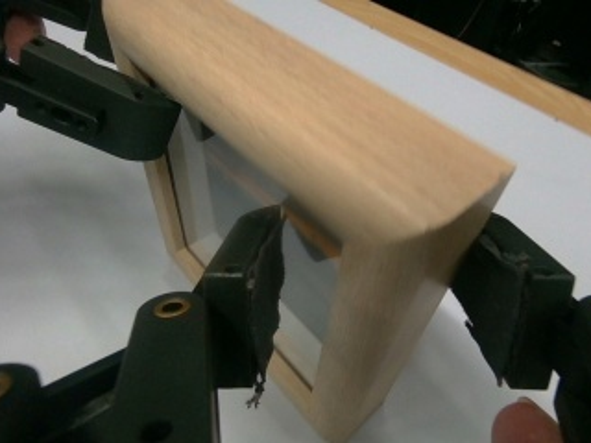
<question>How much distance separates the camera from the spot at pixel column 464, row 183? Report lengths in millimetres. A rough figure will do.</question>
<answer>approx. 65 mm</answer>
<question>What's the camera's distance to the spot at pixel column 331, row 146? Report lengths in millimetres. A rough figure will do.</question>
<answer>approx. 69 mm</answer>
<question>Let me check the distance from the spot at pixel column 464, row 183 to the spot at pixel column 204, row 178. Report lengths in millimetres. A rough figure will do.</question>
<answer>approx. 82 mm</answer>
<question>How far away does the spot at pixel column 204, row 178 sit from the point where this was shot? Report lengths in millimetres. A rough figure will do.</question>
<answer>approx. 125 mm</answer>
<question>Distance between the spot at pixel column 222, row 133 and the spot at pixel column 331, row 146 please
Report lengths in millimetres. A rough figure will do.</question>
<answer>approx. 28 mm</answer>
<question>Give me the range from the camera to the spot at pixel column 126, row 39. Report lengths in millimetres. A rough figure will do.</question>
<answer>approx. 105 mm</answer>
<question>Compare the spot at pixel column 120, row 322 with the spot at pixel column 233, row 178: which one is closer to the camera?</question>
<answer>the spot at pixel column 233, row 178</answer>
